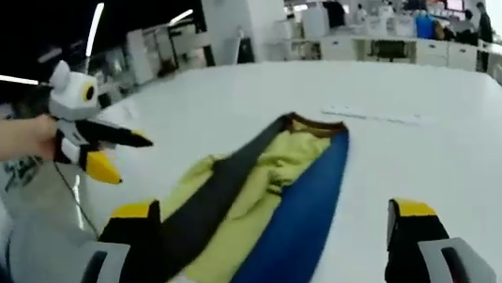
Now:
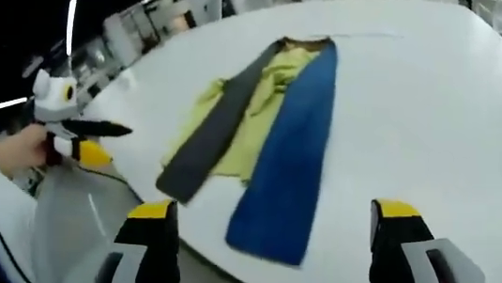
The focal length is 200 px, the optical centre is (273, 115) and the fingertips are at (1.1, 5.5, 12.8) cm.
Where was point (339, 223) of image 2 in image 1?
out of view
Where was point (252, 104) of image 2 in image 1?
[238, 204]
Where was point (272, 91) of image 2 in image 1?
[264, 192]
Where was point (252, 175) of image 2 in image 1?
out of view
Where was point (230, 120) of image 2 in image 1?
[211, 215]
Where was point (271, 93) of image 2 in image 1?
[262, 194]
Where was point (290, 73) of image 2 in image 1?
[288, 174]
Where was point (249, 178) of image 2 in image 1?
out of view
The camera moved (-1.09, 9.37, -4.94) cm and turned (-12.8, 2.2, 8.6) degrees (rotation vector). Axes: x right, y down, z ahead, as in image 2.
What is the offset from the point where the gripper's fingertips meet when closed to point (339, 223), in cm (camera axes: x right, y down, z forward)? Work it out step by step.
Same point in image 1: out of view, so can't triangulate
Depth by eye ≈ 16.8 cm
Right of the camera ≈ 6.5 cm
Down from the camera ≈ 10.6 cm
From the fingertips = (right, down, depth) - fingertips = (6.5, 10.6, 16.8) - (1.1, 5.5, 12.8) = (5.4, 5.1, 4.0) cm
Between the fingers? no
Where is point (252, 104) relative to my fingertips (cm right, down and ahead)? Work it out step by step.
Same point in image 1: (238, 204)
Lens distortion: too large to triangulate
Depth by eye ≈ 35.2 cm
Right of the camera = (x - centre x) · depth / focal length = (252 - 273) · 35.2 / 200 = -3.7 cm
Down from the camera = (y - centre y) · depth / focal length = (104 - 115) · 35.2 / 200 = -1.9 cm
From the fingertips = (right, down, depth) - fingertips = (-3.7, -1.9, 35.2) - (1.1, 5.5, 12.8) = (-4.8, -7.4, 22.4) cm
Between the fingers? no
